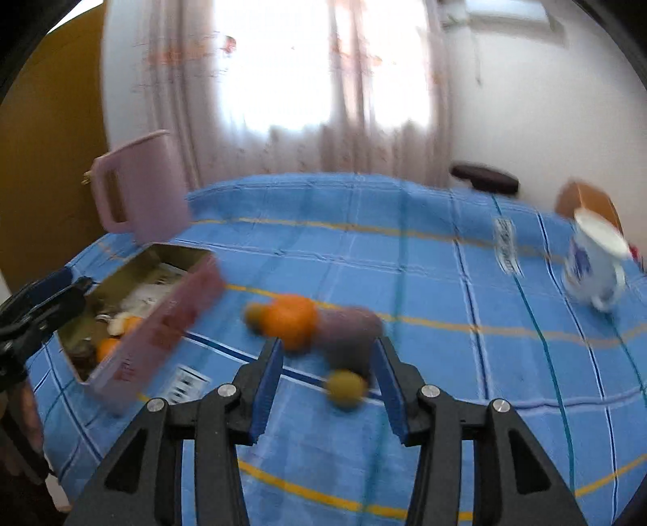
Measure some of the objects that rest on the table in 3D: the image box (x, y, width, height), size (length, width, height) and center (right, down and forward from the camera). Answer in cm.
1. small yellow-green fruit: [326, 370, 42, 41], [2.6, 2.1, 1.9], [1.4, 8.5, 14.9] cm

